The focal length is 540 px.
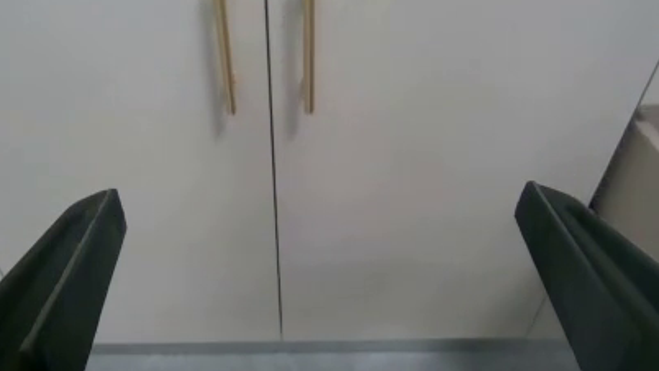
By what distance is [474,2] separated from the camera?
54.5cm

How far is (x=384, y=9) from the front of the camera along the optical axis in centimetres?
54.1

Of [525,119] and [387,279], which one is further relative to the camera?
[387,279]

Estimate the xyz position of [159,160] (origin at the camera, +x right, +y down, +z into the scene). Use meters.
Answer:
(-0.206, -0.030, 0.635)

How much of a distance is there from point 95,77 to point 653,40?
584 millimetres

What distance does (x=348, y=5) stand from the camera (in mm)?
536

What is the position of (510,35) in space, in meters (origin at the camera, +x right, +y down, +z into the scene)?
(0.182, -0.151, 0.569)

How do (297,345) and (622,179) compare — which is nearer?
(622,179)

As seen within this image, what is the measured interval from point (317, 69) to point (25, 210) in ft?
1.398

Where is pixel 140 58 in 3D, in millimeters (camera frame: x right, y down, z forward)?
(-198, -132, 551)

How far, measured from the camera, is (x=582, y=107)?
0.632 meters

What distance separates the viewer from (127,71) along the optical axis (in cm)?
55.9

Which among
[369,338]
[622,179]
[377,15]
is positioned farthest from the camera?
[369,338]

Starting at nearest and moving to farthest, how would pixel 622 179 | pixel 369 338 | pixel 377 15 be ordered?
pixel 377 15
pixel 622 179
pixel 369 338

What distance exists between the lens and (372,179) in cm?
68.1

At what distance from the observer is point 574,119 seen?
641 mm

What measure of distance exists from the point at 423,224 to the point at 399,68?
0.240 meters

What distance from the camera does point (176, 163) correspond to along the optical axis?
64.1 centimetres

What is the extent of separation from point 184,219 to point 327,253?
8.18 inches

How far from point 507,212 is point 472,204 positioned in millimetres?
50

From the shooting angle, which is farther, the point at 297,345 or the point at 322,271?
the point at 297,345

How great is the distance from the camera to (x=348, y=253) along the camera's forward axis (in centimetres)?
76.7

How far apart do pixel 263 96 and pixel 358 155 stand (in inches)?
5.45
